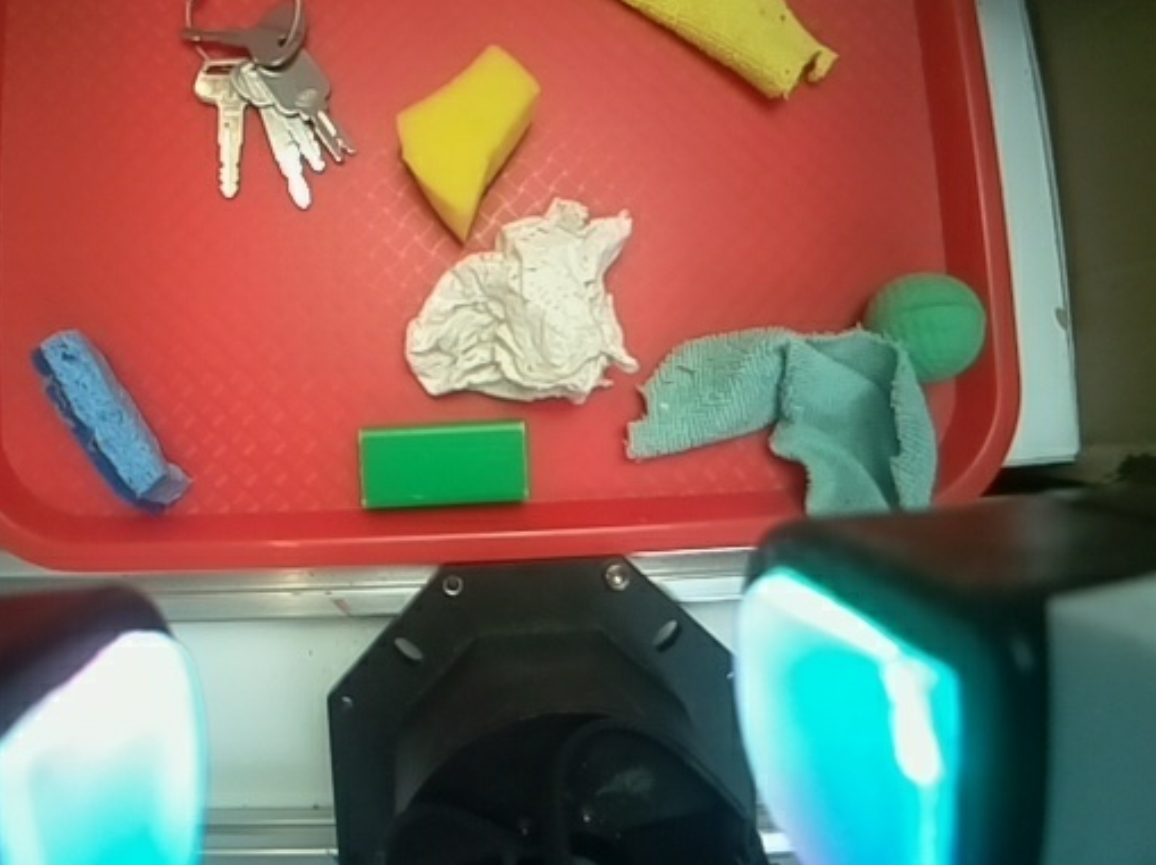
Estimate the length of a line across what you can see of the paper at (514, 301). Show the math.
Actual size ≈ 6.8 cm
Edges: (425, 301), (614, 301)
Size in the image = 614 - 425 = 189 px
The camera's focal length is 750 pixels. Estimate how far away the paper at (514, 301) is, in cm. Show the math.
Distance from the camera = focal length × actual size / size in the image = 750 × 6.8 / 189 = 27.0 cm
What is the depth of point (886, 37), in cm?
30.3
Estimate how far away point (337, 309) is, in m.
0.289
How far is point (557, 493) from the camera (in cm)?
28.7
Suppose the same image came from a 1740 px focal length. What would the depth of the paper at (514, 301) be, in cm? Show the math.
Distance from the camera = focal length × actual size / size in the image = 1740 × 6.8 / 189 = 62.6 cm
